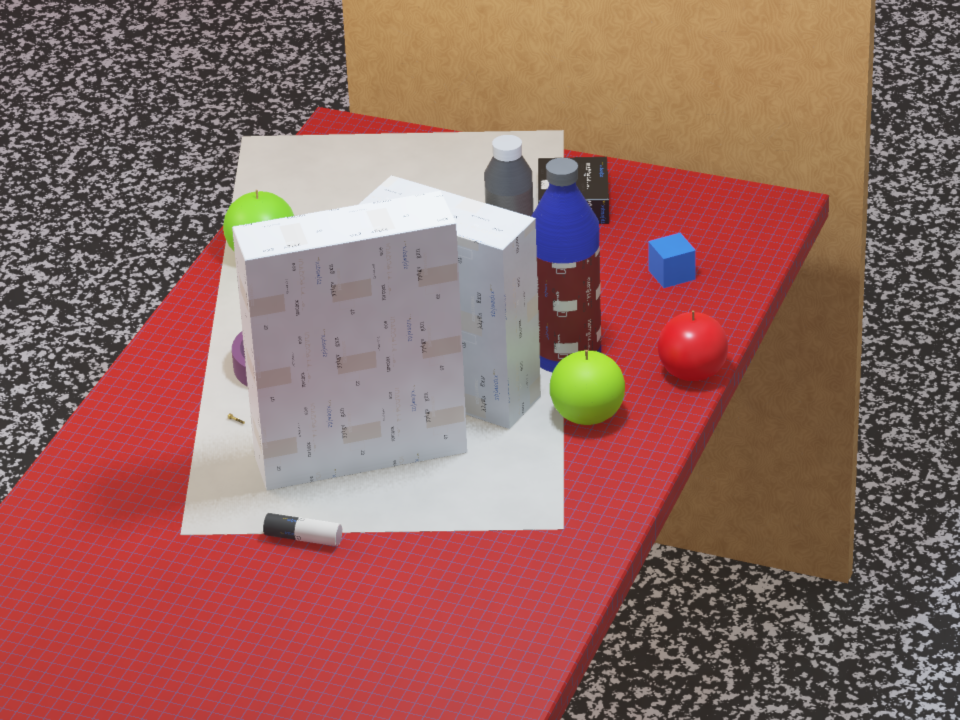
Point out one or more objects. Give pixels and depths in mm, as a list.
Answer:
- battery (302, 529): 2928 mm
- bottle (566, 268): 3066 mm

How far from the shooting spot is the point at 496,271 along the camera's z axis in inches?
116.81

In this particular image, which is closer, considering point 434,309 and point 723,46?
point 434,309

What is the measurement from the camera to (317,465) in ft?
9.853

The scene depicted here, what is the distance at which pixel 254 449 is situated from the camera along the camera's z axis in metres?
3.039

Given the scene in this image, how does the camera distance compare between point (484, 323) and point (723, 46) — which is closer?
point (484, 323)

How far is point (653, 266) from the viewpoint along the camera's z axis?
128.52 inches

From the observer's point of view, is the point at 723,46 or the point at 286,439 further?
the point at 723,46

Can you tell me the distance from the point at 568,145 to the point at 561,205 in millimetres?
569

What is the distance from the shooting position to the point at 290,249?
286.4 centimetres

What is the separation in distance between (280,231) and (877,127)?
6.323 feet

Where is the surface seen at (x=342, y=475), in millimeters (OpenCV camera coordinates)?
(-129, 108, 3018)

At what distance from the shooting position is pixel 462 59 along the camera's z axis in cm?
359.1

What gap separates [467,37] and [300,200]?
12.00 inches

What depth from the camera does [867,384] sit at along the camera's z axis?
4.140m

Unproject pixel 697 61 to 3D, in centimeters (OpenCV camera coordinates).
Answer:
(23.6, -32.3, 347.9)

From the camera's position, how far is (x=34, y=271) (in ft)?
14.507

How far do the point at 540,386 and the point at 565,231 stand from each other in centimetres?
15.9
